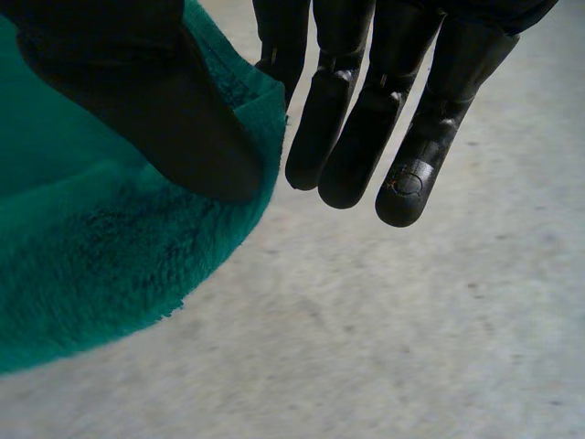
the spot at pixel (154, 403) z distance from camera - 526 millimetres
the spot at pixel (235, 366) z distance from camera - 562 millimetres
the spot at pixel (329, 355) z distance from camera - 593 millimetres
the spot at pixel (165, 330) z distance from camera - 558 millimetres
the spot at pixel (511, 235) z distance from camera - 728 millimetres
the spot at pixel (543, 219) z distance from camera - 753 millimetres
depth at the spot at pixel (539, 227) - 745 millimetres
